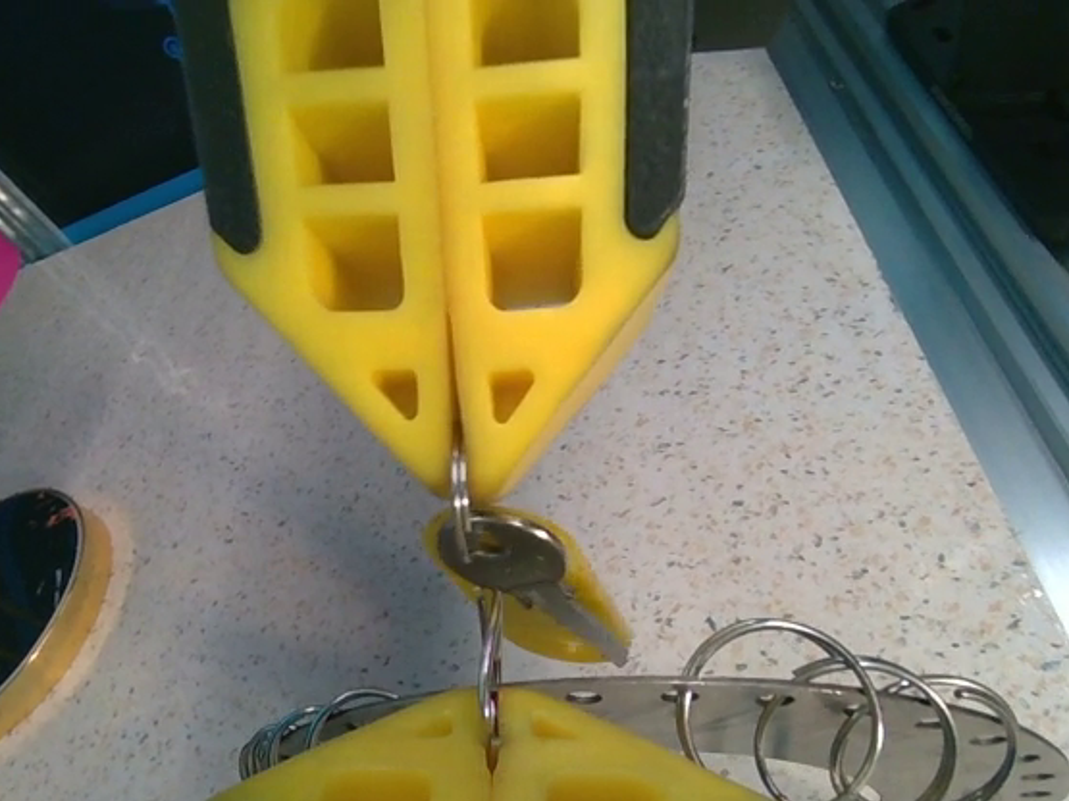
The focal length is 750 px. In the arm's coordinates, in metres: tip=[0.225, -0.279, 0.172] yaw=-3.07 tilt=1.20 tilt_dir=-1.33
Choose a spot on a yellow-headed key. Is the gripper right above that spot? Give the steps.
Yellow-headed key: pixel (532, 574)
Where the gripper would land: below the picture
Error right in the picture ~ 0.008 m
Error up in the picture ~ 0.016 m
Picture right, in the arm's axes = (cos(yaw), sin(yaw)) = (cos(-3.07), sin(-3.07)) = (-0.997, -0.072)
Picture up, in the arm's axes = (-sin(yaw), cos(yaw)) = (0.072, -0.997)
Move = error right * picture right + error up * picture up = 0.008 * (-0.997, -0.072) + 0.016 * (0.072, -0.997) = (-0.007, -0.017) m
Goal = tip + move = (0.225, -0.279) + (-0.007, -0.017) = (0.218, -0.296) m
Length of the move = sqrt((-0.007)**2 + (-0.017)**2) = 0.018 m
Lined up (within 0.02 m)? 0.018 < 0.02, so yes
